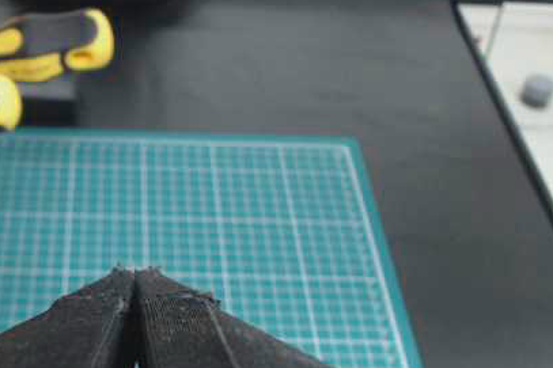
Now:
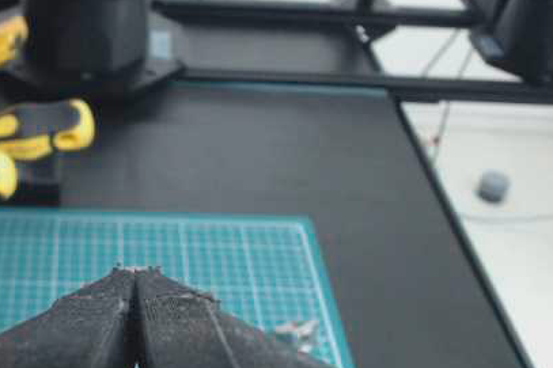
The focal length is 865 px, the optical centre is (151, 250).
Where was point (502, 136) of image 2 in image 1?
[548, 36]
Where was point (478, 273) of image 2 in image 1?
[546, 203]
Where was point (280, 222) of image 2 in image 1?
[323, 143]
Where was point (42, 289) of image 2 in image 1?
[57, 222]
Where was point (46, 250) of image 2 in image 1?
[61, 177]
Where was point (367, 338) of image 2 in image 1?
[421, 280]
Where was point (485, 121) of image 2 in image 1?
[531, 19]
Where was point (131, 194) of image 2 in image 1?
[155, 112]
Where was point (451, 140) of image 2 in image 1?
[494, 40]
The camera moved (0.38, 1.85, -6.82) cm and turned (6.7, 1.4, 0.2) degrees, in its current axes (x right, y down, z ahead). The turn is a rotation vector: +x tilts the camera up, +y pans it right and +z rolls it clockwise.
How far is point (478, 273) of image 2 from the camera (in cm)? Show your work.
In image 1: (546, 203)
Lens distortion: small
With the camera's turn undone = (546, 203) rotated by (-6.7, -1.4, -0.2) degrees = (521, 303)
Disparity in x = 521 - 478 = 43 px
Pixels from centre = 521 - 151 = 370 px
Depth = (focal length * move right - pixels from centre * move ahead) / disparity = (865 * 0.38 - 370 * (-6.82)) / 43 = (328.7 - (-2523.4)) / 43 = 2852.1 / 43 = 66.3 cm
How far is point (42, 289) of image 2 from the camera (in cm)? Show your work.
In image 1: (57, 222)
Lens distortion: small
With the camera's turn undone = (57, 222) rotated by (-6.7, -1.4, -0.2) degrees = (35, 324)
Disparity in y = 324 - 289 = 35 px
Pixels from centre = 324 - 250 = 74 px
Depth = (focal length * move down - pixels from centre * move ahead) / disparity = (865 * 1.85 - 74 * (-6.82)) / 35 = (1600.25 - (-504.68)) / 35 = 2104.93 / 35 = 60.1 cm
